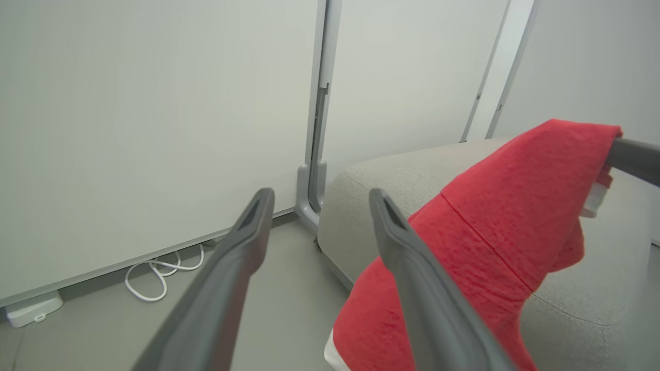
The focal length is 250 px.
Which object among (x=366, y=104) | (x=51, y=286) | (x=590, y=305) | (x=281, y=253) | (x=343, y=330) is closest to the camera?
(x=343, y=330)

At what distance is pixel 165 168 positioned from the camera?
573 millimetres

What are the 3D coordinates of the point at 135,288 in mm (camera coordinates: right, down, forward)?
(-494, 281, 619)

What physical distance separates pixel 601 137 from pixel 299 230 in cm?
83.2

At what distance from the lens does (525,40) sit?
1.105 m

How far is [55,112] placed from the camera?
0.417m

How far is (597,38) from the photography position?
0.901 m

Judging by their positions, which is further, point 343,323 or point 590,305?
point 590,305

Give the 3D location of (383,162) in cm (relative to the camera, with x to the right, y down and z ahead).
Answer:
(13.6, -4.1, 63.0)

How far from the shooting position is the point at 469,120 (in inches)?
54.55

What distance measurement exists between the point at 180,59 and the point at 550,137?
0.610 m

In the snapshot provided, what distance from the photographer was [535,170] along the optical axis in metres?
0.162

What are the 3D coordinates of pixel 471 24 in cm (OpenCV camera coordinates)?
(60.0, -65.0, 103.0)

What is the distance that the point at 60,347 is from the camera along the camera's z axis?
0.471m

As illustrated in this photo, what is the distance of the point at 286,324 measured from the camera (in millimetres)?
583

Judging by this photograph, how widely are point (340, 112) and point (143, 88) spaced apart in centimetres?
53.9

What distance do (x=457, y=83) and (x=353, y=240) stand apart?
1016mm

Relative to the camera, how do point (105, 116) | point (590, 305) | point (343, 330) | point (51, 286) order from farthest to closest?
point (51, 286)
point (105, 116)
point (590, 305)
point (343, 330)

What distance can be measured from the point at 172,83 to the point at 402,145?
90.3cm

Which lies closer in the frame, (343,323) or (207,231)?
(343,323)

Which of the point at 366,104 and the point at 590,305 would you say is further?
the point at 366,104

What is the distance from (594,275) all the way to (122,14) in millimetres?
850

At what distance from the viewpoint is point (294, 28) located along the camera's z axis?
627 mm
